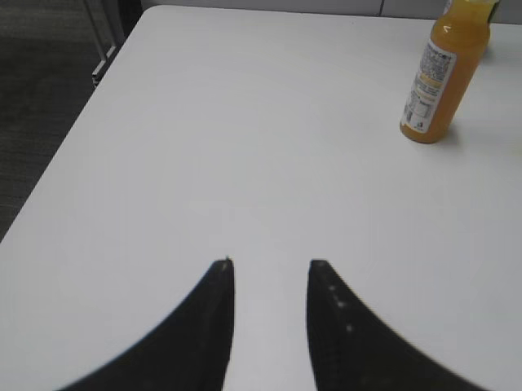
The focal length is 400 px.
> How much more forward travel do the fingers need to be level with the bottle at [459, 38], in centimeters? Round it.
30
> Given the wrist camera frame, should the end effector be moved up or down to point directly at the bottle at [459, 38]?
up
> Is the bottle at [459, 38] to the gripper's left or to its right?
right
